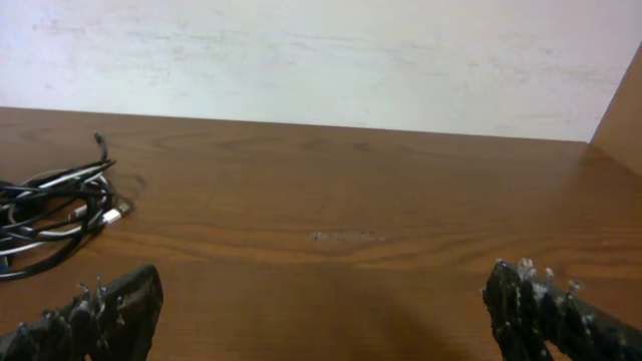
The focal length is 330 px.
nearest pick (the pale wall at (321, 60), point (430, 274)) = point (430, 274)
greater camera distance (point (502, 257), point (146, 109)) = point (146, 109)
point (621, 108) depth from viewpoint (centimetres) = 57
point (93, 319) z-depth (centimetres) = 7
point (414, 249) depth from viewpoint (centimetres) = 35
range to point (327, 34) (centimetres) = 51
